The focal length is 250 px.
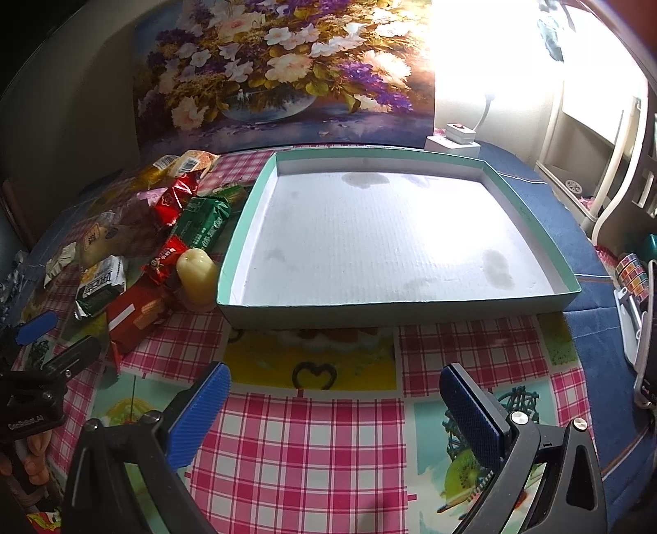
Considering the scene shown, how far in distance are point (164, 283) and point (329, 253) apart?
0.141m

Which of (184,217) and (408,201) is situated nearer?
(184,217)

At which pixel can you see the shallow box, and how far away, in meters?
(394,306), 0.143 meters

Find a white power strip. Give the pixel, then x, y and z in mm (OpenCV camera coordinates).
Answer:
(454, 140), at (198, -242, 323)

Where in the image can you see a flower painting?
(279, 70)

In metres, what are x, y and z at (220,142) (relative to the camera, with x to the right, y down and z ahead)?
(-0.207, -0.271, 0.375)

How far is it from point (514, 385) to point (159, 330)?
0.275 m

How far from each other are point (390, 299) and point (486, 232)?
143 millimetres

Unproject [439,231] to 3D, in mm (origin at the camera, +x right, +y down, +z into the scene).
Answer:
(104, -55, 223)

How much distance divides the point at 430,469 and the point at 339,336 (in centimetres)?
10.5

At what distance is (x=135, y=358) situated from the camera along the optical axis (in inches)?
6.07

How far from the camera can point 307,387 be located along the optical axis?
14.5 cm

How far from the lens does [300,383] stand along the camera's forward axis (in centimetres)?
14.6

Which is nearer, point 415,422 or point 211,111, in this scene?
point 415,422

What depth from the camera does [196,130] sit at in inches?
14.01

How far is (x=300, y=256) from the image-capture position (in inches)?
8.20

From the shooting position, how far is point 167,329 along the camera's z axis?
0.171 meters

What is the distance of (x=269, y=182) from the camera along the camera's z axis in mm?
269

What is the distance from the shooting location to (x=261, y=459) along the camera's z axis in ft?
0.380

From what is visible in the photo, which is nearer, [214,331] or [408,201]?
[214,331]
